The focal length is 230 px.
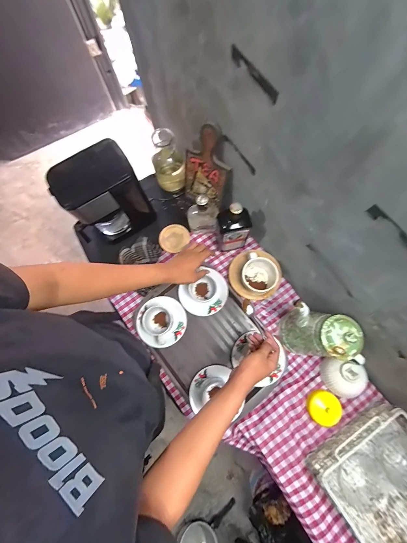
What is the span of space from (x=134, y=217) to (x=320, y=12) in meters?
0.689

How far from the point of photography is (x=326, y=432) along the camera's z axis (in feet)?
1.981

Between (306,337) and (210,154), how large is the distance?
1.740 feet

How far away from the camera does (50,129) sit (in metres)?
1.779

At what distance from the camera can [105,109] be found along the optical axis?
6.156ft

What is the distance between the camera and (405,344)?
439mm

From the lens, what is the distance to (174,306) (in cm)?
71.4

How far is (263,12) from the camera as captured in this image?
0.319 metres

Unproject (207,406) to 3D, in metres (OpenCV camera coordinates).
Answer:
(0.007, 0.259, 0.447)

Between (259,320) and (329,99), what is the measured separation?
1.806ft

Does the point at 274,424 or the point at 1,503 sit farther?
the point at 274,424

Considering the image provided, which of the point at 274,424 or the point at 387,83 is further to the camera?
the point at 274,424

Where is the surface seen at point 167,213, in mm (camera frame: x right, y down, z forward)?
(-128, -209, 841)

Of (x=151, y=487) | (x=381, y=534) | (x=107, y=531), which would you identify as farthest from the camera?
(x=381, y=534)

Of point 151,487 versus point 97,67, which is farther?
point 97,67

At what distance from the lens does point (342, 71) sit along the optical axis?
0.266 m

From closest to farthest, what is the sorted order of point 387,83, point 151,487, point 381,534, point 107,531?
point 107,531, point 387,83, point 151,487, point 381,534

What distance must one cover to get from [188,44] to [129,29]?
1.226ft

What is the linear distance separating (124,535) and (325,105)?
52.8 cm

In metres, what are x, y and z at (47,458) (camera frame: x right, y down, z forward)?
(-0.124, 0.149, 0.187)

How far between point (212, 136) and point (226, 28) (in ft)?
0.713

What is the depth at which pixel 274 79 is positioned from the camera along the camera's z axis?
0.357m

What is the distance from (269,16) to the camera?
31.6 centimetres
